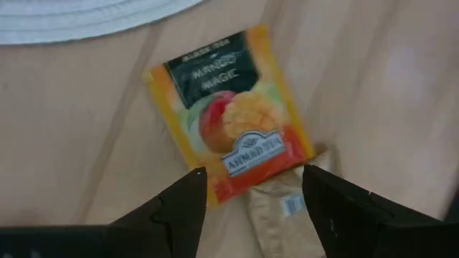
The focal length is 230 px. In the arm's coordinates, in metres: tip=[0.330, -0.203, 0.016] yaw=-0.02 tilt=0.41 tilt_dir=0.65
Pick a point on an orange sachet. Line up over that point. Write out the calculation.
Orange sachet: at (229, 136)
Spot straight below the gripper: (242, 165)
Offset right in the picture ≈ -0.006 m
Offset up in the picture ≈ 0.016 m
Picture right, in the arm's axes = (cos(yaw), sin(yaw)) = (cos(-0.02), sin(-0.02)) = (1.000, -0.020)
Picture up, in the arm's axes = (-sin(yaw), cos(yaw)) = (0.020, 1.000)
Move = offset right · picture right + offset up · picture up = -0.006 · (1.000, -0.020) + 0.016 · (0.020, 1.000) = (-0.006, 0.016) m
Target = tip + move = (0.330, -0.203) + (-0.006, 0.016) = (0.324, -0.187) m
Distance to move = √((-0.006)² + 0.016²) = 0.017 m
Lined up to begin with (within 0.02 m)? 0.017 < 0.02, so yes
